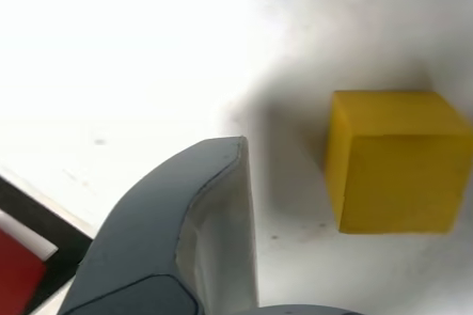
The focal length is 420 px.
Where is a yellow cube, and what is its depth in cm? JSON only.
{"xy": [395, 163], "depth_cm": 13.5}
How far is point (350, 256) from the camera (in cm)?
21.0
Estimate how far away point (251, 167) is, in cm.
18.3
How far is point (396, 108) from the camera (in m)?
0.147
